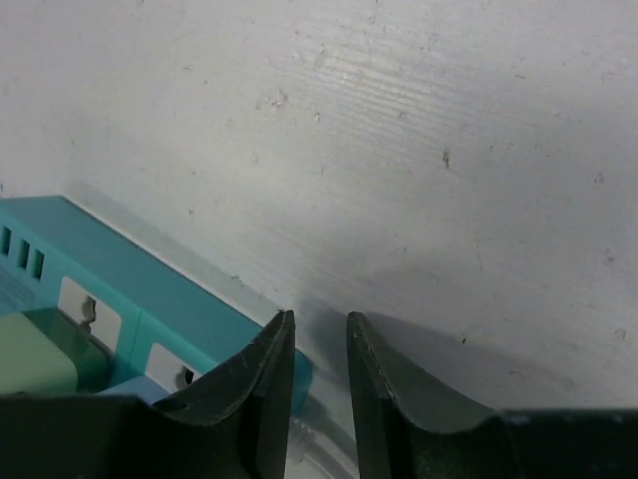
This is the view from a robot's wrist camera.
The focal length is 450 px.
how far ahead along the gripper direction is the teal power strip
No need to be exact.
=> ~3 cm
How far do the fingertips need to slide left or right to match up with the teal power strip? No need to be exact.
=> 11 cm left
